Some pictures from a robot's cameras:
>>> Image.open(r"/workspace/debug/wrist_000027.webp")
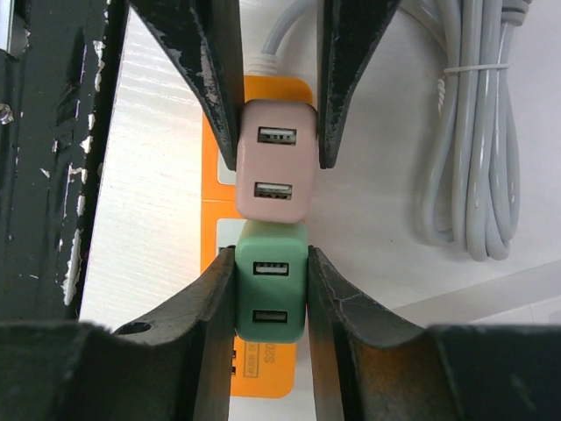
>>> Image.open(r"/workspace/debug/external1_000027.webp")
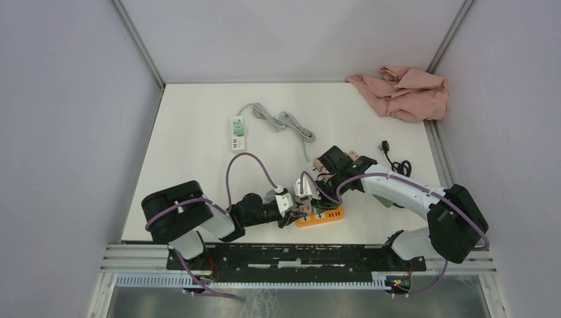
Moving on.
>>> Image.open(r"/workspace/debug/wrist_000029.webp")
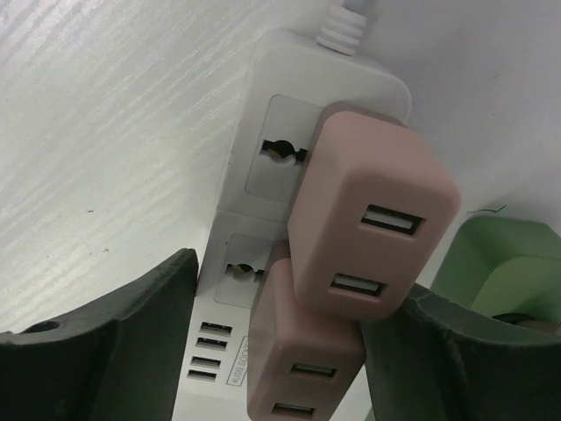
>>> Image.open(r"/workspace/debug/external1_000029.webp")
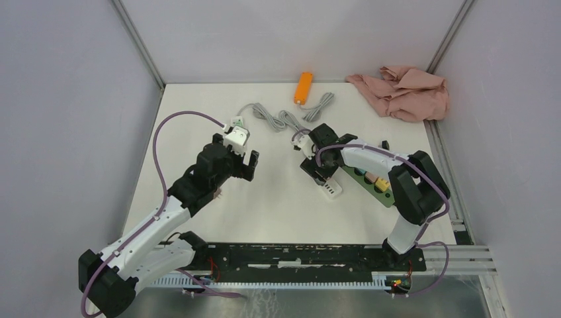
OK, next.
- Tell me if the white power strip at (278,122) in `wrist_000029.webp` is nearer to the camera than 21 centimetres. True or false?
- true
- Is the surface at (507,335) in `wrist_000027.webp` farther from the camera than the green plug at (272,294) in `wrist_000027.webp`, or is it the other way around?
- the green plug at (272,294) in `wrist_000027.webp`
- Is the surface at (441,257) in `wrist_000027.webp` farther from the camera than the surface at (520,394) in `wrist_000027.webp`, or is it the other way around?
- the surface at (441,257) in `wrist_000027.webp`
